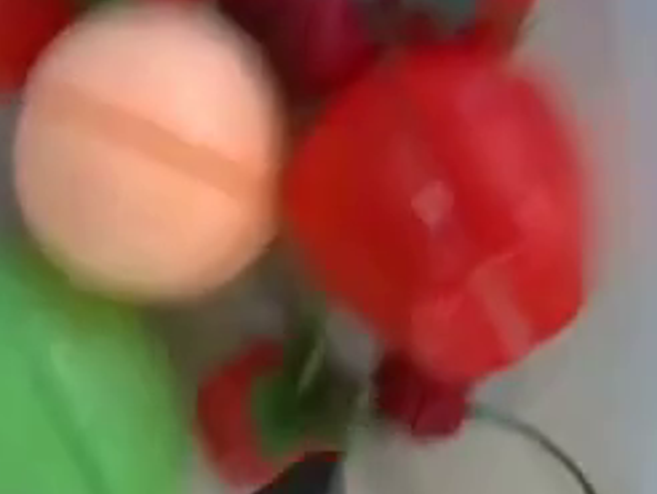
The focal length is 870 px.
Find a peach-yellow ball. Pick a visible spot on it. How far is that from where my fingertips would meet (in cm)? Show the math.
Where the fingertips would meet: pixel (533, 489), depth ≈ 10.9 cm
Peach-yellow ball: pixel (148, 132), depth ≈ 14.2 cm
Ahead = object depth - fingertip depth = 14.2 - 10.9 = 3.3 cm
Right of the fingertips ≈ -5.9 cm
Down from the fingertips ≈ -5.3 cm
Total distance = √(ahead² + right² + down²) = √(3.3² + (-5.9)² + (-5.3)²) = 8.6 cm
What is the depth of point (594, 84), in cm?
19.9
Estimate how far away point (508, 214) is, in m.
0.15
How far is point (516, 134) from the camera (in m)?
0.15
